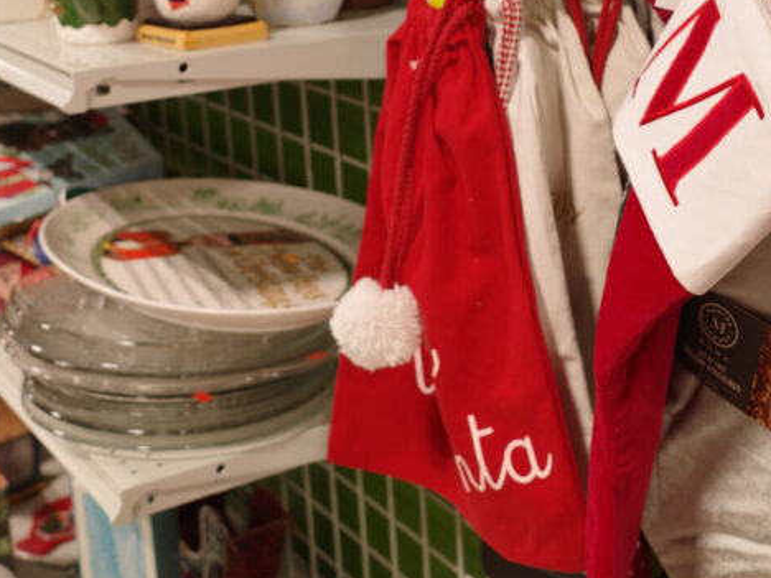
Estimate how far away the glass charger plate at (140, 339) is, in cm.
119.2
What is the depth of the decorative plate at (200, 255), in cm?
130.3
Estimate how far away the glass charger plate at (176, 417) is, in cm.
116.6
